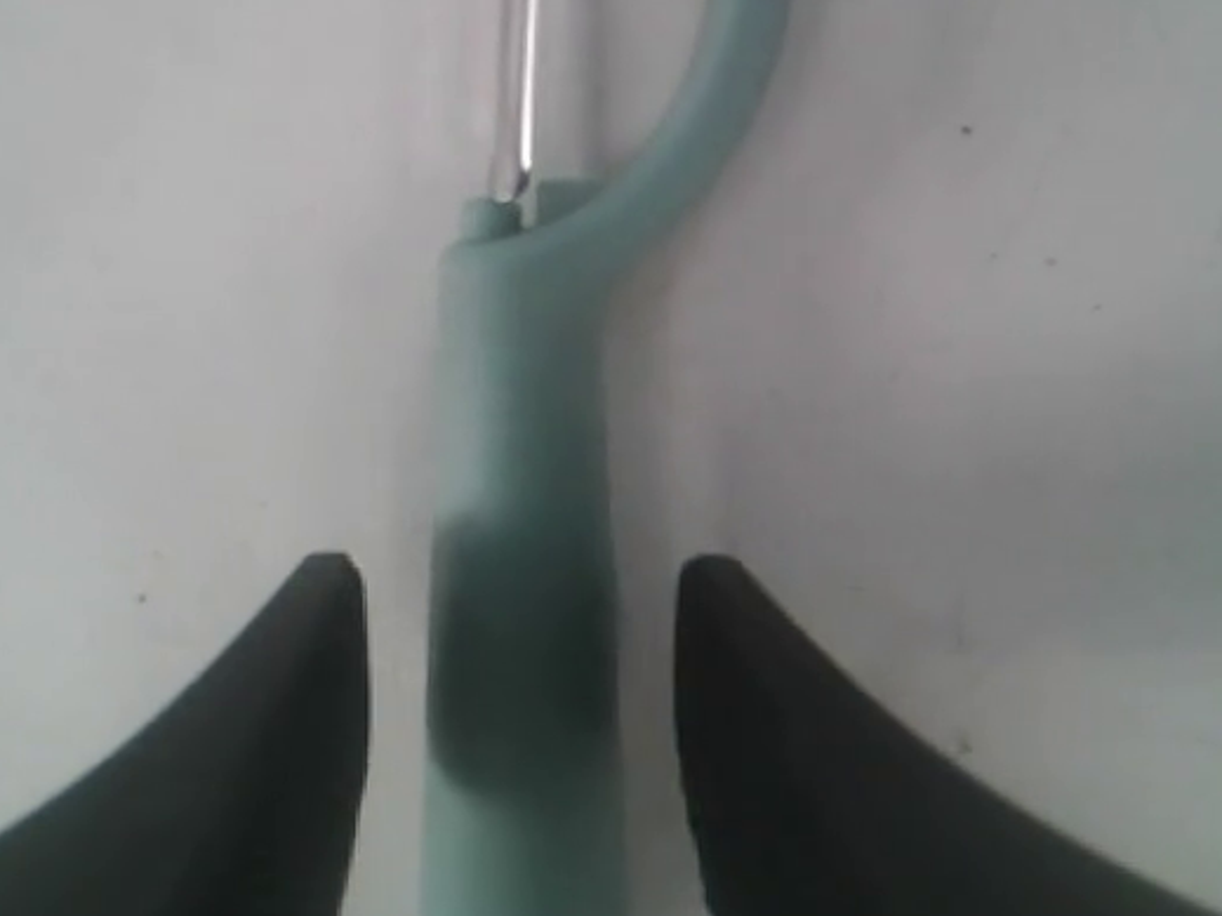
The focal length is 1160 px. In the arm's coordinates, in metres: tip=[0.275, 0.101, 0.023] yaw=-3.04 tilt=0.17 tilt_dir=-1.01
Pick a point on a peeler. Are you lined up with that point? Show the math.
Peeler: at (523, 361)
Where the gripper would land: (507, 644)
Offset right in the image ≈ 0.001 m
Offset up in the image ≈ 0.029 m
Image right, in the arm's axes = (cos(yaw), sin(yaw)) = (cos(-3.04), sin(-3.04)) = (-0.995, -0.101)
Image up, in the arm's axes = (-sin(yaw), cos(yaw)) = (0.101, -0.995)
Move = offset right * image right + offset up * image up = 0.001 * (-0.995, -0.101) + 0.029 * (0.101, -0.995) = (0.002, -0.029) m
New position = tip + move = (0.275, 0.101) + (0.002, -0.029) = (0.277, 0.072) m
Distance to move = sqrt(0.002^2 + (-0.029)^2) = 0.029 m
Lined up (within 0.02 m)? 0.029 >= 0.02, so no
